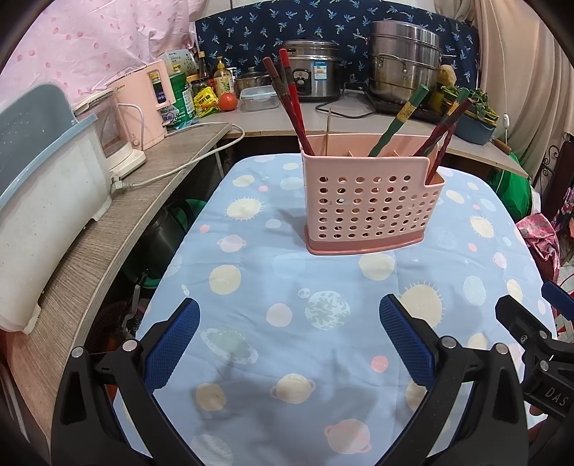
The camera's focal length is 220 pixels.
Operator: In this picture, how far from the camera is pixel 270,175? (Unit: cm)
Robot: 45.6cm.
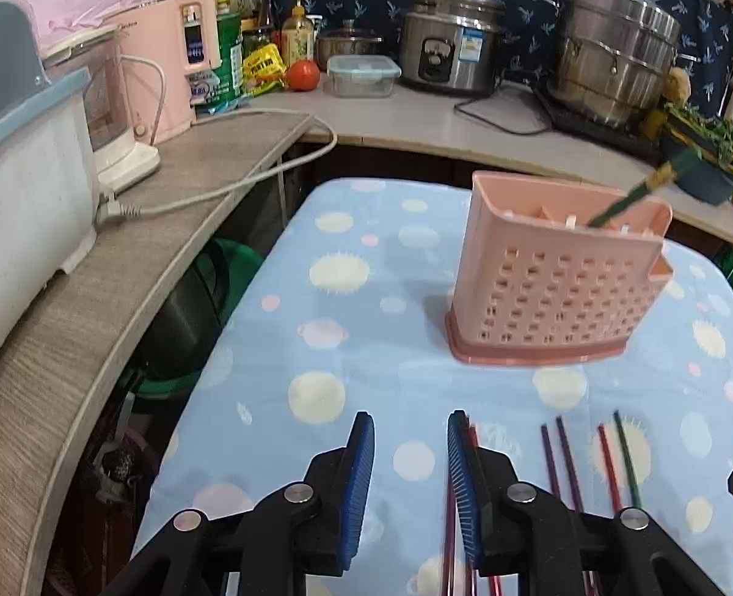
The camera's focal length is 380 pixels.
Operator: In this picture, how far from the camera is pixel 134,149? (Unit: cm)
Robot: 43.1cm.
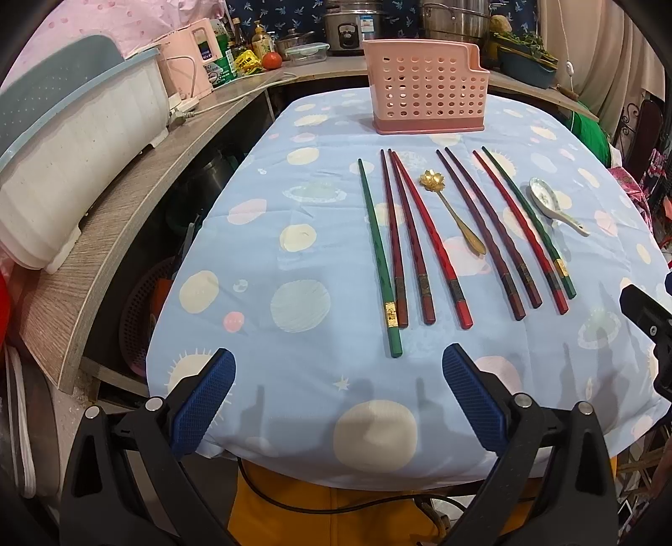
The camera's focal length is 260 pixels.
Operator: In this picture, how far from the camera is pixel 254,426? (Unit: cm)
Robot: 14.8cm.
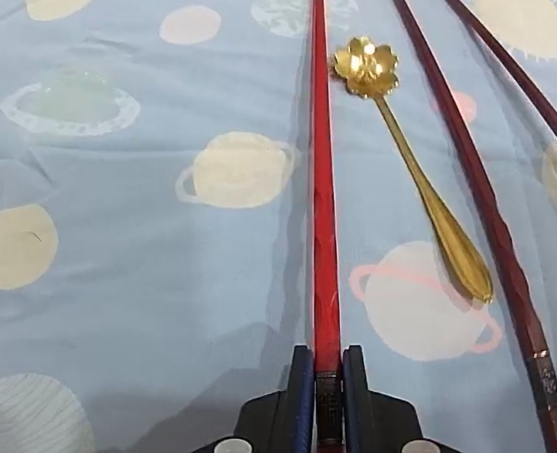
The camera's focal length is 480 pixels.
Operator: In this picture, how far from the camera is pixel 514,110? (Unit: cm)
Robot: 18.7cm.
